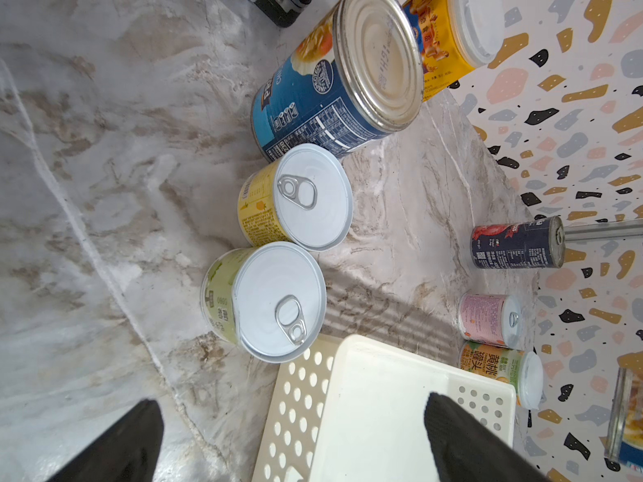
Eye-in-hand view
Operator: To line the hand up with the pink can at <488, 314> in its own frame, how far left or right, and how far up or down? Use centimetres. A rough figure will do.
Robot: right 29 centimetres, then down 17 centimetres
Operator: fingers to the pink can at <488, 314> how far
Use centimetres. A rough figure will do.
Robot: 43 centimetres
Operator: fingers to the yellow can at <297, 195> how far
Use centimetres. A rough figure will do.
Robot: 13 centimetres
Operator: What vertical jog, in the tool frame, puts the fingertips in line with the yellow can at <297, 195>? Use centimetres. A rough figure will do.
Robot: up 4 centimetres
